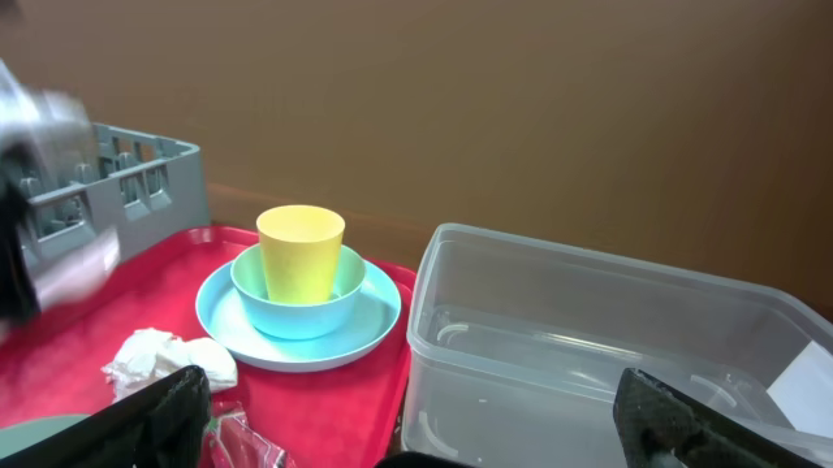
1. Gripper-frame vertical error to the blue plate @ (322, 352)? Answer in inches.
The up/down offset of the blue plate @ (322, 352) from the tool axis, in gripper coordinates, is 6.4in down.
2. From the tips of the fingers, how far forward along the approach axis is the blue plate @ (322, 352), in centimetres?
The axial distance from the jaws to the blue plate @ (322, 352) is 20.3cm.
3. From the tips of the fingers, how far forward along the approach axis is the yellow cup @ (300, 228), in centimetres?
The axial distance from the jaws to the yellow cup @ (300, 228) is 27.0cm.
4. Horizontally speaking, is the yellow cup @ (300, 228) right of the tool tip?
no
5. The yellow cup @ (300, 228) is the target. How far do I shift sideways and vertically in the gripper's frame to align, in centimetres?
The alignment correction needed for the yellow cup @ (300, 228) in the gripper frame is 10.1cm left and 8.1cm down.
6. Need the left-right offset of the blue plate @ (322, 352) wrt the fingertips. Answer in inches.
The TCP must translate sideways to align with the blue plate @ (322, 352), by 3.0in left.
